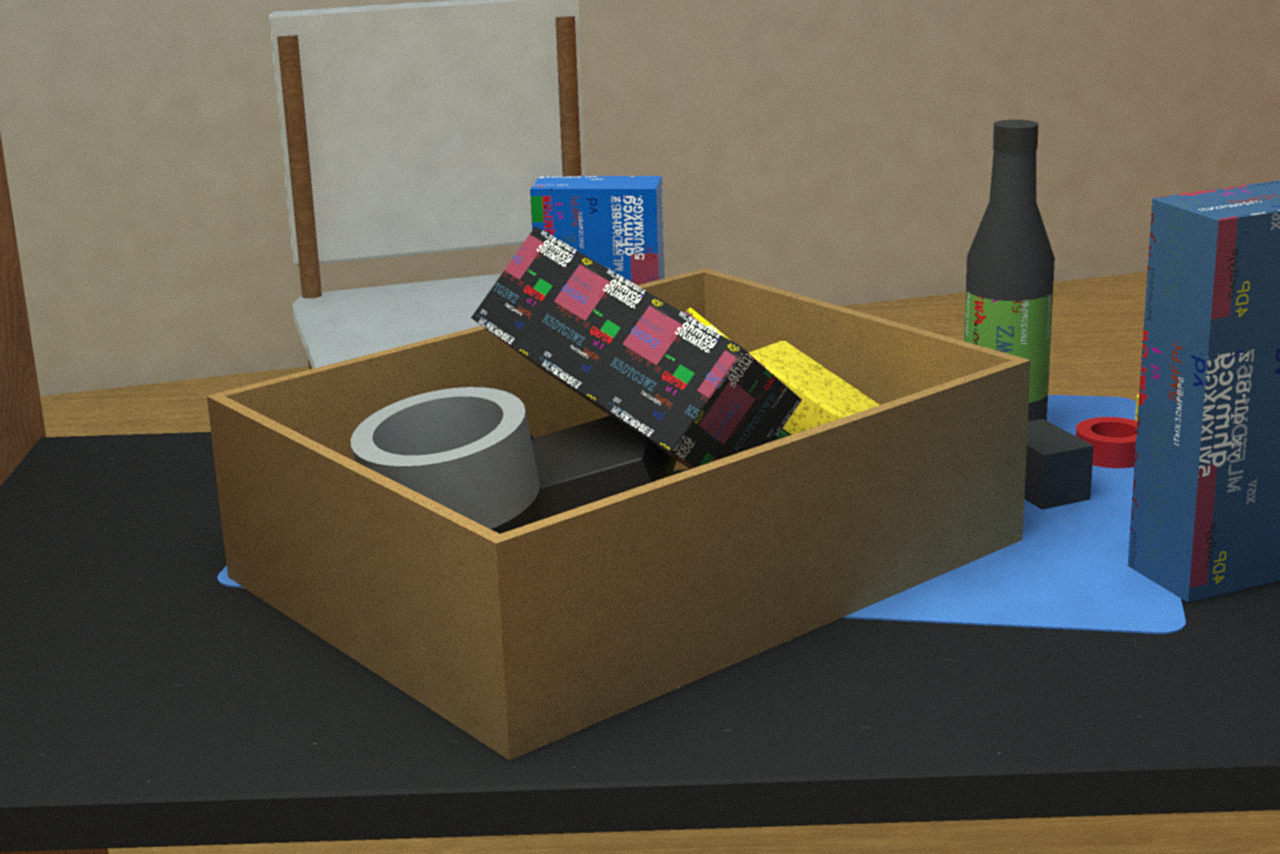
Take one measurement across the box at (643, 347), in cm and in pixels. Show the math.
Physical size ≈ 7.3 cm
Opposite edges: (602, 410), (671, 306)
Apparent size = √((671 - 602)² + (410 - 306)²) = 125 px
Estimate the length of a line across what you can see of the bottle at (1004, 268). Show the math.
Physical size ≈ 5.9 cm
Opposite edges: (966, 267), (1053, 271)
Apparent size = √((1053 - 966)² + (271 - 267)²) = 87 px
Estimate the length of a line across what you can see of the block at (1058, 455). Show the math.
Physical size ≈ 5.4 cm
Opposite edges: (1057, 506), (1060, 428)
Apparent size = √((1060 - 1057)² + (506 - 428)²) = 78 px
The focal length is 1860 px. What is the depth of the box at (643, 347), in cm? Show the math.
Depth = focal length × physical size / apparent size = 1860 × 7.3 / 125 = 108.6 cm
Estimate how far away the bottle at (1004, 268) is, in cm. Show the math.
Depth = focal length × physical size / apparent size = 1860 × 5.9 / 87 = 126.1 cm
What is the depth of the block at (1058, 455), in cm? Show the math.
Depth = focal length × physical size / apparent size = 1860 × 5.4 / 78 = 128.8 cm
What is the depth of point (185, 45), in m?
3.513
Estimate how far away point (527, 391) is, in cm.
126.7
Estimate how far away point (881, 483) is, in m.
1.075
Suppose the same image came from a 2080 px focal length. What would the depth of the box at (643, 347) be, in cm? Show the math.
Depth = focal length × physical size / apparent size = 2080 × 7.3 / 125 = 121.5 cm
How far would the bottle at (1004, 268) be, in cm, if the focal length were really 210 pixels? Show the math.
Depth = focal length × physical size / apparent size = 210 × 5.9 / 87 = 14.2 cm
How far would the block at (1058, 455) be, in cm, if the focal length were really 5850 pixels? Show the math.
Depth = focal length × physical size / apparent size = 5850 × 5.4 / 78 = 405.0 cm
